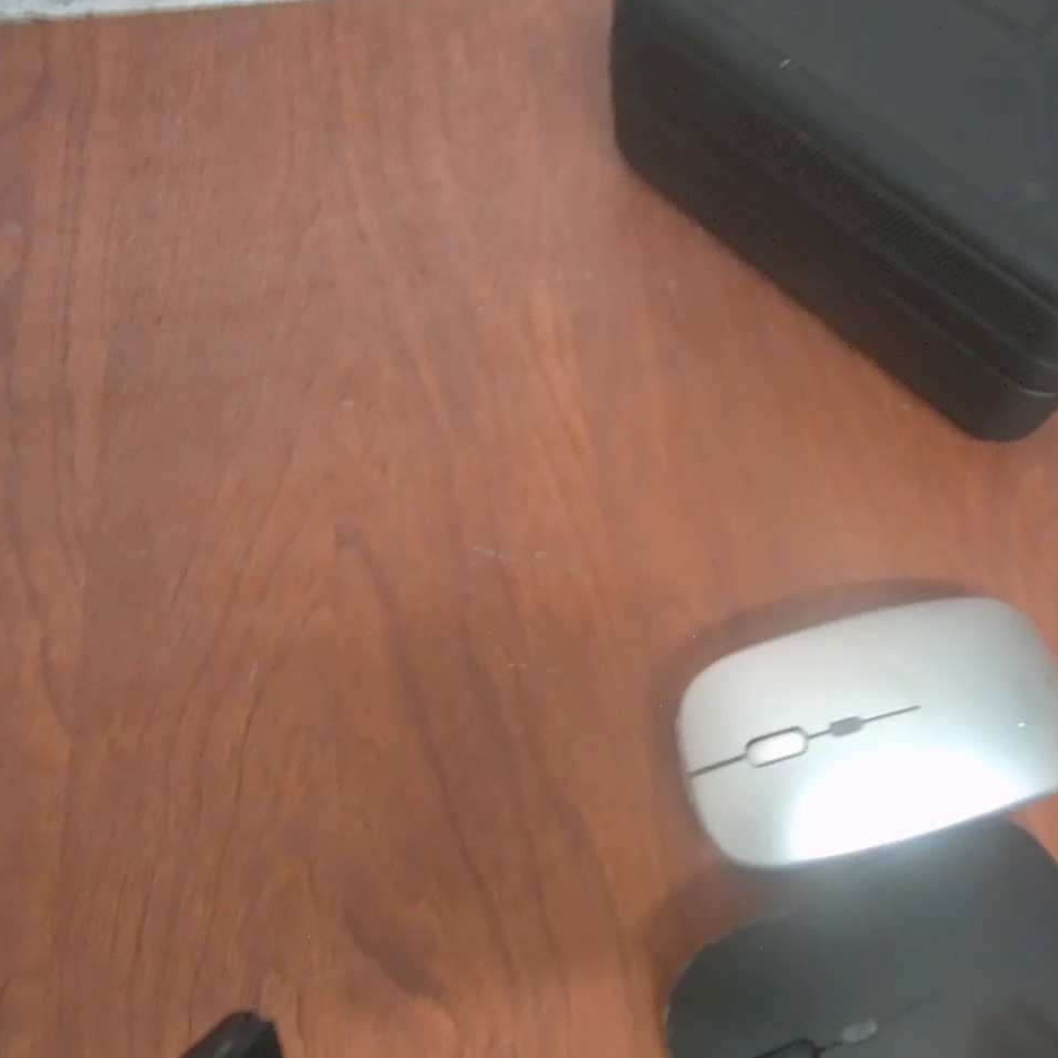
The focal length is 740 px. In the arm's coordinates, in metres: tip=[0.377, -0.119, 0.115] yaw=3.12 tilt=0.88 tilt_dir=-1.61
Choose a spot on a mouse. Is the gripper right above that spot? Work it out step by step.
Mouse: at (894, 723)
Going straight down, the gripper lands at: (631, 991)
Gap right in the image ≈ 0.069 m
Gap up in the image ≈ 0.058 m
Image right, in the arm's axes = (cos(yaw), sin(yaw)) = (cos(3.12), sin(3.12)) = (-1.000, 0.022)
Image up, in the arm's axes = (-sin(yaw), cos(yaw)) = (-0.022, -1.000)
Move = gap right * image right + gap up * image up = 0.069 * (-1.000, 0.022) + 0.058 * (-0.022, -1.000) = (-0.070, -0.056) m
Target = tip + move = (0.377, -0.119) + (-0.070, -0.056) = (0.307, -0.175) m
Length of the move = sqrt((-0.070)^2 + (-0.056)^2) = 0.090 m
Lined up (within 0.02 m)? 0.090 >= 0.02, so no
